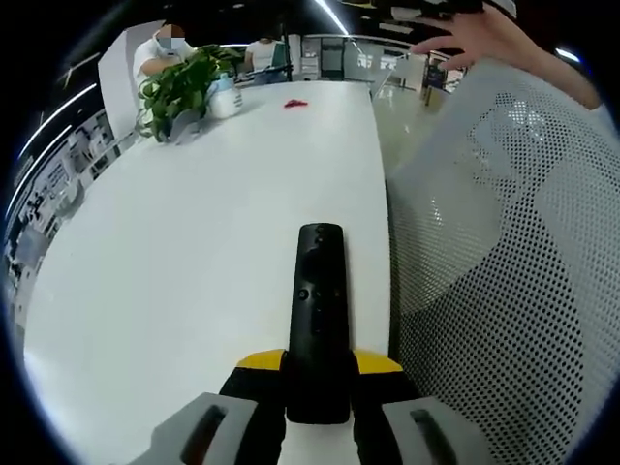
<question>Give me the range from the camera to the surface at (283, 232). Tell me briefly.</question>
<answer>Around 19.0 centimeters.</answer>
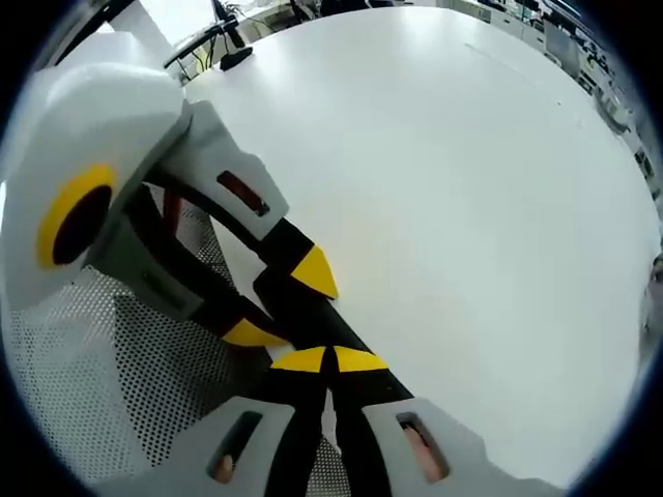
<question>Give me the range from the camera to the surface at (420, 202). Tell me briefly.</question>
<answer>Around 15.9 centimeters.</answer>
